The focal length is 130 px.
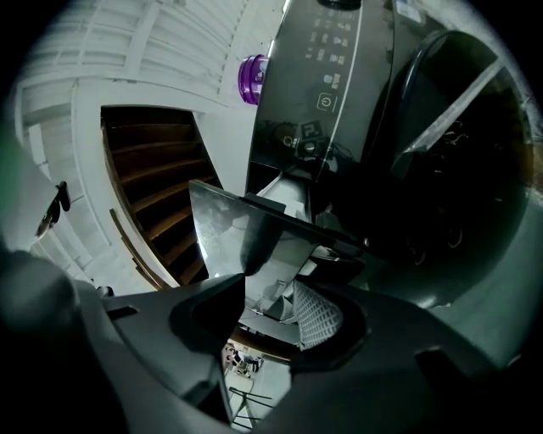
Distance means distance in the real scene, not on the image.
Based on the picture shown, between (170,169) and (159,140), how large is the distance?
0.433m

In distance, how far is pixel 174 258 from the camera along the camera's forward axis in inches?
41.08

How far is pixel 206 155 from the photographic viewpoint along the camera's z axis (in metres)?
1.650

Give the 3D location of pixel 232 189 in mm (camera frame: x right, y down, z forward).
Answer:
(-555, -376, 1826)

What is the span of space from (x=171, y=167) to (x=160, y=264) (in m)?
1.010

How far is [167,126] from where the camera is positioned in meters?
1.090

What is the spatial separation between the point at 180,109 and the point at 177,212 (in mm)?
1432

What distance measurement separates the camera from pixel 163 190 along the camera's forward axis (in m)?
1.124

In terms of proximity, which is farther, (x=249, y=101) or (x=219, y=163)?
(x=219, y=163)

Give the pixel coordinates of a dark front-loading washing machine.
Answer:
(339,86)

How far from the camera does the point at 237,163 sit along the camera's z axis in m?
1.661

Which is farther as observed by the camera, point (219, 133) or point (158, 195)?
point (219, 133)

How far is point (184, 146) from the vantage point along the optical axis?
1.331 metres

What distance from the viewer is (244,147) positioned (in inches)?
61.79

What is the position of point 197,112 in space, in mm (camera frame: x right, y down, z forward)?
(-1075, -1509, 1429)

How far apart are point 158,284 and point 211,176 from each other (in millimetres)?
1573

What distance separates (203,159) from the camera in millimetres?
1578
